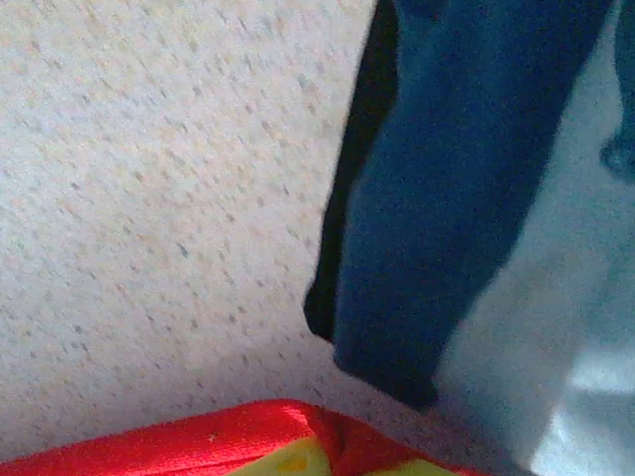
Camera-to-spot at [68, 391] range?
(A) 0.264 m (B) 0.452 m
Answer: A
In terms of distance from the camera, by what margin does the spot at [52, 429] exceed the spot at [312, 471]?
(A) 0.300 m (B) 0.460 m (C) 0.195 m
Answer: C
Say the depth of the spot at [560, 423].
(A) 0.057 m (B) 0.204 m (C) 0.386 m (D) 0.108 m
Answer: D
